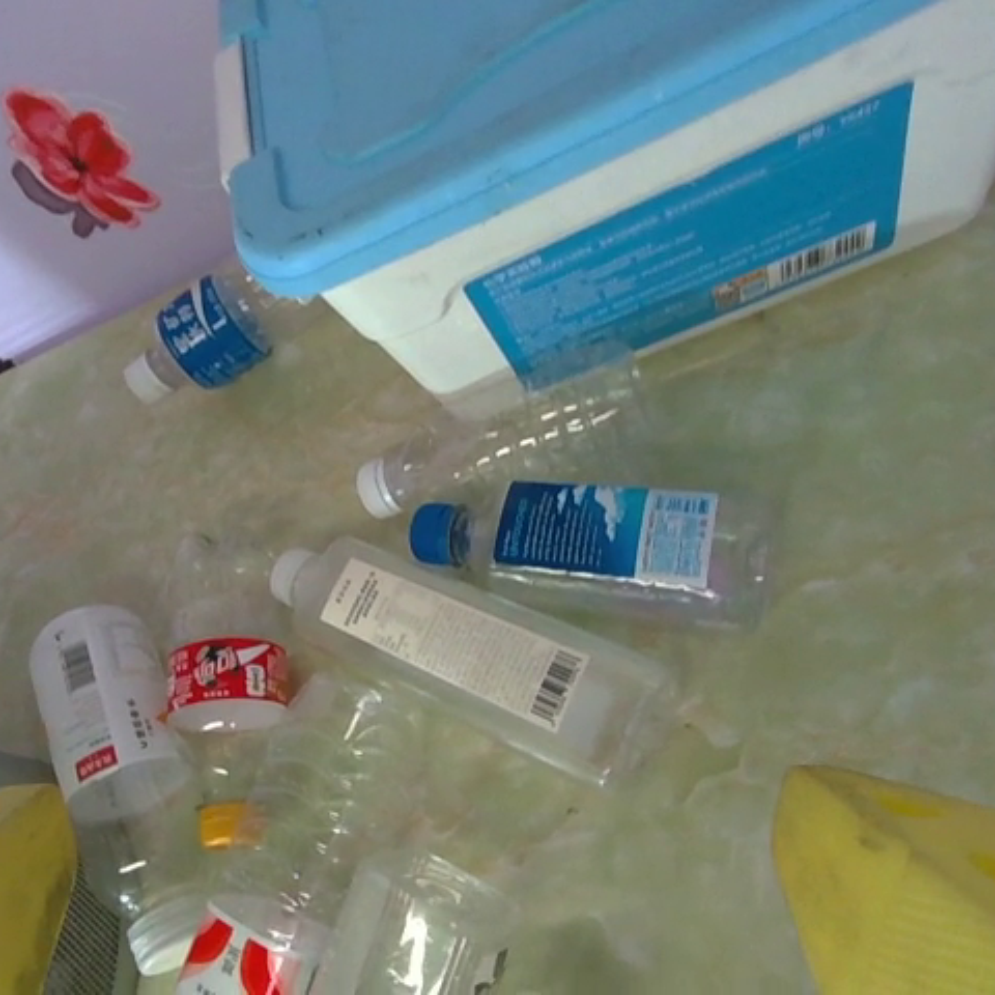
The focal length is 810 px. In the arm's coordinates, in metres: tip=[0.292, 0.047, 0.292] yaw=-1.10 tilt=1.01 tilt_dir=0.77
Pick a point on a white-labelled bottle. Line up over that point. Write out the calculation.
White-labelled bottle: at (573, 699)
Where the gripper would land: (733, 900)
Error right in the image ≈ -0.038 m
Error up in the image ≈ 0.070 m
Image right, in the arm's axes = (cos(yaw), sin(yaw)) = (cos(-1.10), sin(-1.10)) = (0.454, -0.891)
Image up, in the arm's axes = (-sin(yaw), cos(yaw)) = (0.891, 0.454)
Move = error right * image right + error up * image up = -0.038 * (0.454, -0.891) + 0.070 * (0.891, 0.454) = (0.045, 0.066) m
Goal = tip + move = (0.292, 0.047) + (0.045, 0.066) = (0.337, 0.113) m
Length of the move = sqrt(0.045^2 + 0.066^2) = 0.080 m
Lined up already (within 0.02 m)? 0.080 >= 0.02, so no
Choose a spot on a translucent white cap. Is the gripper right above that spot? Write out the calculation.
Translucent white cap: at (370, 481)
Where the gripper would land: (733, 900)
Error right in the image ≈ -0.139 m
Error up in the image ≈ 0.208 m
Image right, in the arm's axes = (cos(yaw), sin(yaw)) = (cos(-1.10), sin(-1.10)) = (0.454, -0.891)
Image up, in the arm's axes = (-sin(yaw), cos(yaw)) = (0.891, 0.454)
Move = error right * image right + error up * image up = -0.139 * (0.454, -0.891) + 0.208 * (0.891, 0.454) = (0.122, 0.218) m
Goal = tip + move = (0.292, 0.047) + (0.122, 0.218) = (0.414, 0.265) m
Length of the move = sqrt(0.122^2 + 0.218^2) = 0.250 m
Lined up (within 0.02 m)? 0.250 >= 0.02, so no
